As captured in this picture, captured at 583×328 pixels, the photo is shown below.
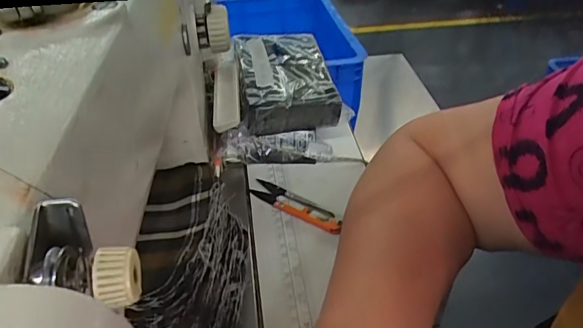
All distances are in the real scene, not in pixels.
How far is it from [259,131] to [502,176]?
9.01 inches

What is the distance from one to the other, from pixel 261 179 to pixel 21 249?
34.7 centimetres

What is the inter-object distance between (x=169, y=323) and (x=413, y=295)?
14.6 centimetres

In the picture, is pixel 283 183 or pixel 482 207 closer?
pixel 482 207

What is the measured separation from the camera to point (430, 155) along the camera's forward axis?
37.0 centimetres

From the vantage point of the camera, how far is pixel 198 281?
286 millimetres

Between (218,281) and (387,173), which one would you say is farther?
(387,173)

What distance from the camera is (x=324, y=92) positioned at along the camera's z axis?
0.47 meters

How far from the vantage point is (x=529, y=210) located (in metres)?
0.31

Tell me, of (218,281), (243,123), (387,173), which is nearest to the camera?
(218,281)

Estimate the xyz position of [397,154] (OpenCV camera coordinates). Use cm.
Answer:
(8.7, -0.7, 38.9)

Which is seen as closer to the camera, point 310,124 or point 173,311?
point 173,311

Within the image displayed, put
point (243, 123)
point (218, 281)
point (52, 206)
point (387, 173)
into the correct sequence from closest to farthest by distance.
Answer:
point (52, 206)
point (218, 281)
point (387, 173)
point (243, 123)

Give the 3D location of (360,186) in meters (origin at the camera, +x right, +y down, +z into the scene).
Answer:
(0.055, 0.018, 0.379)

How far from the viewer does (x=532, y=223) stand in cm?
31.0

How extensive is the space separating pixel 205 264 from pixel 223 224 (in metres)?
0.04

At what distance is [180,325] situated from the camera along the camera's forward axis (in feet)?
0.92

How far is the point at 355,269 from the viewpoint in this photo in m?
0.30

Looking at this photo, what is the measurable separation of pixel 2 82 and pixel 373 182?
0.27 m

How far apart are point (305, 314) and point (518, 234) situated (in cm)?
16.8

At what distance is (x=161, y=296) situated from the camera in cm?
27.4

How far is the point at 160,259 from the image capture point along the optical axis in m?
0.30

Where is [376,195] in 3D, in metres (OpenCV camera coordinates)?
(0.064, 0.024, 0.354)
